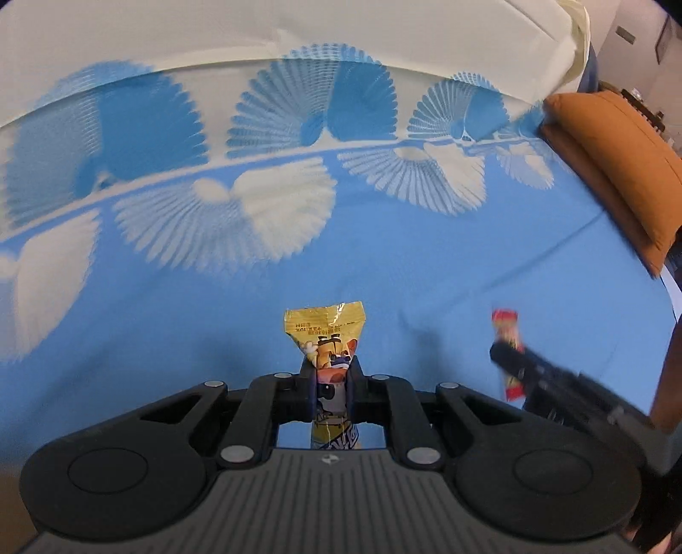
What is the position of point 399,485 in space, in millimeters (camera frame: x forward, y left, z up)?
(50, -12, -38)

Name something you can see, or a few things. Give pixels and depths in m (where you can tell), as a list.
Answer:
- yellow packet (326, 337)
- blue bedsheet (426, 264): 0.344 m

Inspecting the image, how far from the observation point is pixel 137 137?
0.277 metres

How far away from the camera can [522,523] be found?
0.034 meters

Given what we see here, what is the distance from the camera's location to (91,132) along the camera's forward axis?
23.8 centimetres

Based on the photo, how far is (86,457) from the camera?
0.148 feet

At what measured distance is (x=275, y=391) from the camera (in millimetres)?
92

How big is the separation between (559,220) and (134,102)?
67.6 cm

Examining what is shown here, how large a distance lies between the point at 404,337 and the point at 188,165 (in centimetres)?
31.3

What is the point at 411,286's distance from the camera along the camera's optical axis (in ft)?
1.065

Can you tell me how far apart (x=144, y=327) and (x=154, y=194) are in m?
0.164

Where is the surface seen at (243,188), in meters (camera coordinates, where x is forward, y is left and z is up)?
(0.355, 0.106, 0.115)

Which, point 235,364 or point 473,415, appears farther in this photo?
point 235,364

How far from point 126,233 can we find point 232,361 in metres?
0.189

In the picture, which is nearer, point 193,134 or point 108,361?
point 108,361

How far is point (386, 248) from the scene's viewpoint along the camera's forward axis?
0.345 m

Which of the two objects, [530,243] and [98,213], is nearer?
[98,213]

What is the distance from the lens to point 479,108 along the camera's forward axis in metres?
0.496
